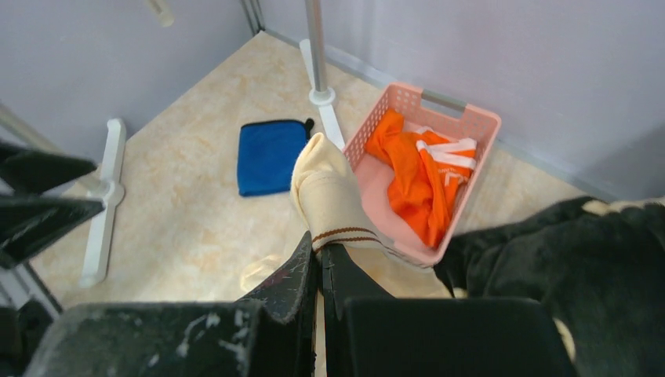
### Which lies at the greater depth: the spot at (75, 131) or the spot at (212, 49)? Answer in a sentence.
Seen from the camera, of the spot at (75, 131) and the spot at (212, 49) the further one is the spot at (212, 49).

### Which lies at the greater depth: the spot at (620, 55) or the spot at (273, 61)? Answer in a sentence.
Seen from the camera, of the spot at (620, 55) and the spot at (273, 61) the further one is the spot at (273, 61).

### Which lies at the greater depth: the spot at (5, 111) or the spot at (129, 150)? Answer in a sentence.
Seen from the camera, of the spot at (5, 111) and the spot at (129, 150) the further one is the spot at (129, 150).

